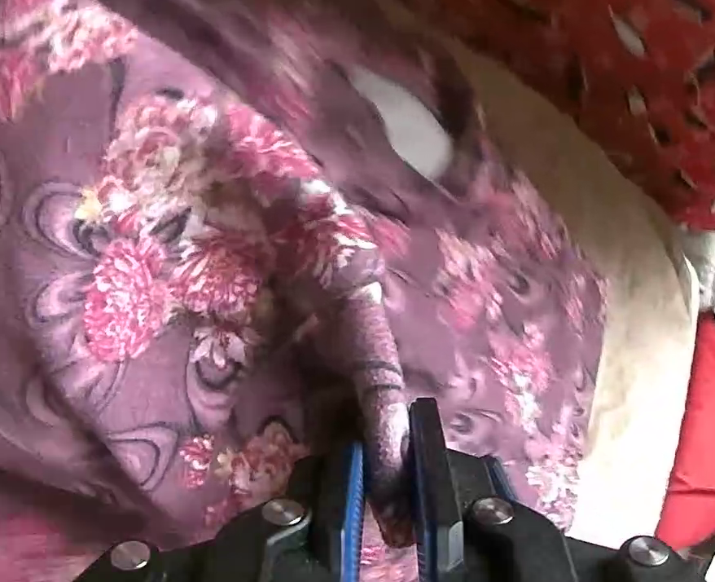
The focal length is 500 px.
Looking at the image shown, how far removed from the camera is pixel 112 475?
121 mm

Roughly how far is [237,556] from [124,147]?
0.322 feet

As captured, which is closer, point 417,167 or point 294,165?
point 294,165

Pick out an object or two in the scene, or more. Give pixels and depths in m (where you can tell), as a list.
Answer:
- beige blanket (640,273)
- purple floral garment (168,257): 0.121 m
- sleeve cuff (383,387): 0.116 m

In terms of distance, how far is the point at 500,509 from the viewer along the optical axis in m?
0.076

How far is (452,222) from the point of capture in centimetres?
22.5

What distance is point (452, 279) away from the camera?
22.3cm

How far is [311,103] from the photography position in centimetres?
19.2

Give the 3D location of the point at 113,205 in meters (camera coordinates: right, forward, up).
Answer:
(-0.062, 0.116, 0.021)

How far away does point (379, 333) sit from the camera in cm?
12.0

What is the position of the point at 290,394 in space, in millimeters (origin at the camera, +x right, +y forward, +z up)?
(-18, 128, -27)

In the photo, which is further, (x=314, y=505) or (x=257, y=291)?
(x=257, y=291)

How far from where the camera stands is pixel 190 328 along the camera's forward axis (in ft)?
0.405

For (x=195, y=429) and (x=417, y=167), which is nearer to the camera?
(x=195, y=429)

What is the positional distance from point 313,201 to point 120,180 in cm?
5.1

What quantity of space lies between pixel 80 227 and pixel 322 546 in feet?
0.305

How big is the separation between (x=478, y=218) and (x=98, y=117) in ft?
0.577

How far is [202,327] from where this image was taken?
0.407 ft
